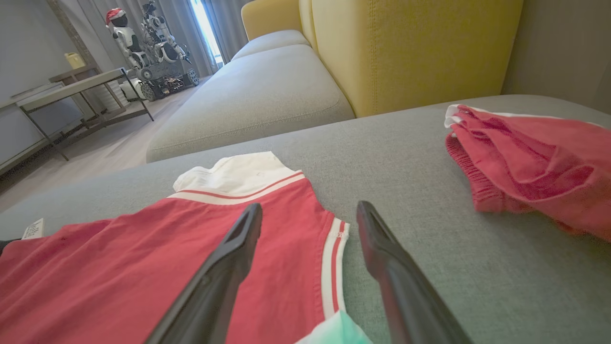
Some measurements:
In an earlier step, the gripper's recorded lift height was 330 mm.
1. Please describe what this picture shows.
The picture shows a robot gripper above a grey upholstered seat on which red and white garments are lying, with a yellow backrest, a table and robotic equipment further back.
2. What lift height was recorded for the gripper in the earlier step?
The recorded lift height was 330 mm.
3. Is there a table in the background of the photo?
Yes, there is a table in the background.
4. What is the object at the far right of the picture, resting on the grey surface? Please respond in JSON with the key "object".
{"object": "crumpled red fabric item"}
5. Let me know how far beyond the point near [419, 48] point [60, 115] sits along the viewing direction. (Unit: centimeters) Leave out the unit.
159.1
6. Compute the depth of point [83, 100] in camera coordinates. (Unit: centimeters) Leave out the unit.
228.6
